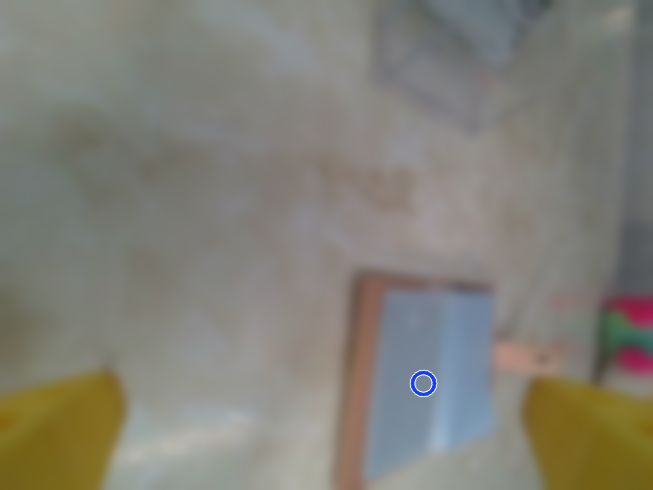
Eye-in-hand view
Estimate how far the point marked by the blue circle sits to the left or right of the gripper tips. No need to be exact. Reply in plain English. Maybe 57 mm right.
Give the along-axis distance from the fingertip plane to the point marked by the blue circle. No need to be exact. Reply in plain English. The point marked by the blue circle: 99 mm.
